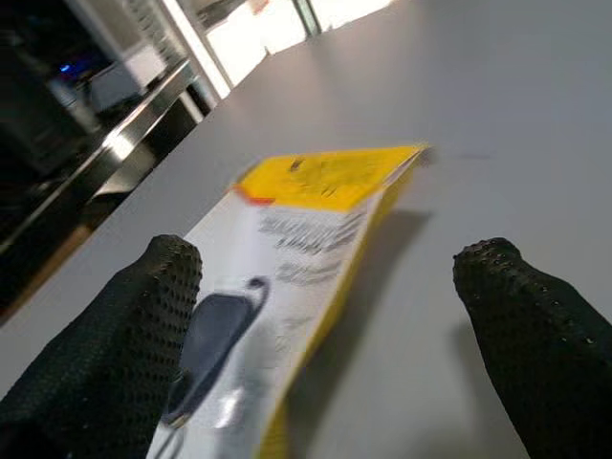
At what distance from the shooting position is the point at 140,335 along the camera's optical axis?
6.6 centimetres

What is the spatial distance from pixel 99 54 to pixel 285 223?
1106 mm

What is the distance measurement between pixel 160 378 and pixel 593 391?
7.3 centimetres

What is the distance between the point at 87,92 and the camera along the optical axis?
3.338ft

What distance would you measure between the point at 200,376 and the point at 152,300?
82 mm

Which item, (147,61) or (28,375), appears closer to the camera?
(28,375)

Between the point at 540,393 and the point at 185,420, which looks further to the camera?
the point at 185,420

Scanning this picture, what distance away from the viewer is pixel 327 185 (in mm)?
193

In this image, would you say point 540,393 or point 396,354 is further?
point 396,354

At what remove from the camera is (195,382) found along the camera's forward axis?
139mm

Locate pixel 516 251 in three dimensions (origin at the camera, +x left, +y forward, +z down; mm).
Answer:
(-48, 89, 6)

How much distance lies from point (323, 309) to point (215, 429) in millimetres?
52

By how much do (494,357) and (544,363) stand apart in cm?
1.7

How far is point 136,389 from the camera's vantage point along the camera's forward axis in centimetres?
6.5

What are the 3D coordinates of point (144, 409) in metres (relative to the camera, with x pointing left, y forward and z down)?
(0.029, 0.069, 0.033)

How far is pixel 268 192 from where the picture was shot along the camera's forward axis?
0.21 m

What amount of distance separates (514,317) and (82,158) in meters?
0.97

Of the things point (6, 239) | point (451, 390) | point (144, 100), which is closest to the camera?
point (451, 390)

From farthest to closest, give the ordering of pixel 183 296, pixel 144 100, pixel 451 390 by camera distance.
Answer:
pixel 144 100, pixel 451 390, pixel 183 296

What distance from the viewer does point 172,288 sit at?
0.266 ft

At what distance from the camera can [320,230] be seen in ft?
0.57

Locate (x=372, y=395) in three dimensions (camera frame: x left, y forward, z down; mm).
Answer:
(-23, 135, 59)

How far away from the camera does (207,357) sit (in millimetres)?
145
